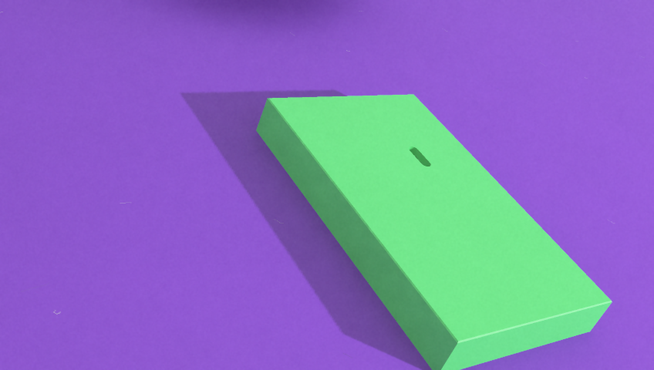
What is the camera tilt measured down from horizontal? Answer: 34 degrees
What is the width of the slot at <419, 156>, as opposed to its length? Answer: 0.2 inches
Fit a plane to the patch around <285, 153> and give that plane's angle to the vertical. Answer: 0 degrees
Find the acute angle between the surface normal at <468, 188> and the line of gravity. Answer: 0 degrees
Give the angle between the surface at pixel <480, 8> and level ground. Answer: 0 degrees
